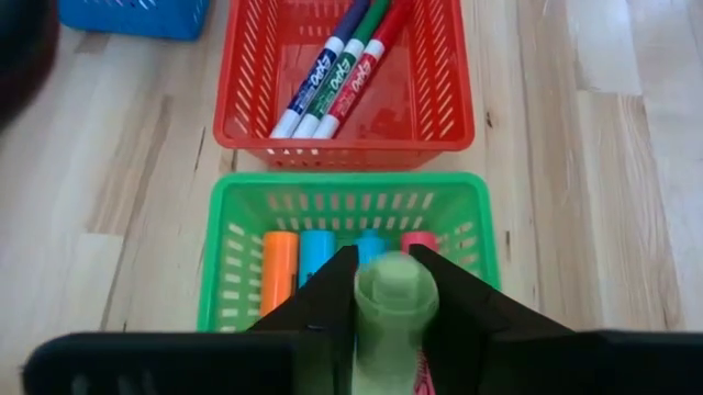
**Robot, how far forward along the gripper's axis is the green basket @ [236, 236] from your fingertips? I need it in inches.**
1.8 in ahead.

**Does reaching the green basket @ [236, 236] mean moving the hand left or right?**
Left!

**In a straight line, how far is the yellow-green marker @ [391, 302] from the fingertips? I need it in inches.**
Roughly 1.5 in.

